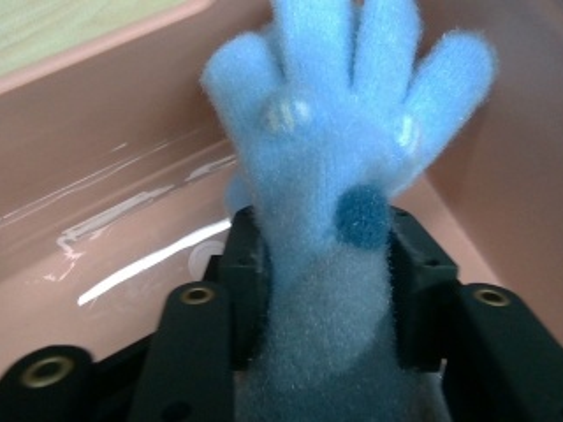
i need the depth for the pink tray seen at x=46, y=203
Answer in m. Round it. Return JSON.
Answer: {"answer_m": 0.13}
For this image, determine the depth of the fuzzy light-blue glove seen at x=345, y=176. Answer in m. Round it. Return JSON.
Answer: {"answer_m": 0.08}
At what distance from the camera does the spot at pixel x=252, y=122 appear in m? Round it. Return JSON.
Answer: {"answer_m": 0.09}
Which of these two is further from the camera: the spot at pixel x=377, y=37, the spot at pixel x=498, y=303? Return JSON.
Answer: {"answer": "spot at pixel x=377, y=37"}
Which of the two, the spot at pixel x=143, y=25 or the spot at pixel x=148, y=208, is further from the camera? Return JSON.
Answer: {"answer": "spot at pixel x=148, y=208"}
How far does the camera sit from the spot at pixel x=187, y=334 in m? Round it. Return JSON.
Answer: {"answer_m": 0.06}
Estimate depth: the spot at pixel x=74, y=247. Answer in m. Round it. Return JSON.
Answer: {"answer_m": 0.14}
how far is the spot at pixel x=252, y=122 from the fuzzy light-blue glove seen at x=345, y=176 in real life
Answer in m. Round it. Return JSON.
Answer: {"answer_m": 0.03}
